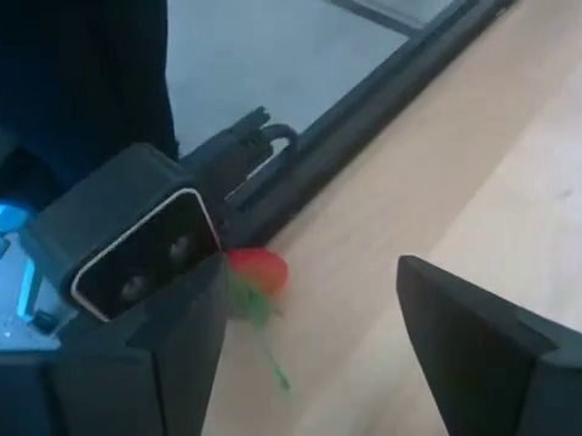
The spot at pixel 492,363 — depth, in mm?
About 67 millimetres.
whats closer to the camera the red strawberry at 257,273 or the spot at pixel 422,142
The red strawberry at 257,273.
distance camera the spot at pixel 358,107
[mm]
About 194 millimetres.
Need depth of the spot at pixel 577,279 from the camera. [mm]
About 147 millimetres.
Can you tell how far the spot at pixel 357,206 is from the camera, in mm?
About 166 millimetres.
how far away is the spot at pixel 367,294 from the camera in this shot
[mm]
About 146 millimetres.
